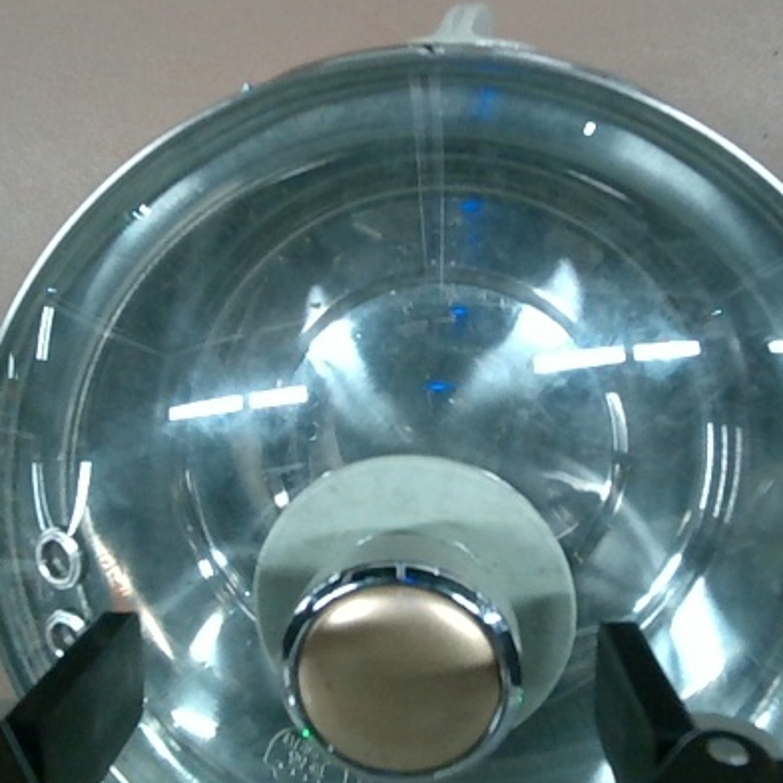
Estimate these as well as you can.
**Question:** Before I pick it up, is the tan knob at (401, 684) wider than 2 inches?
**Answer:** no

**Question:** Work out which of the tan knob at (401, 684) and the lid at (481, 260) is closer to the camera.
**Answer:** the tan knob

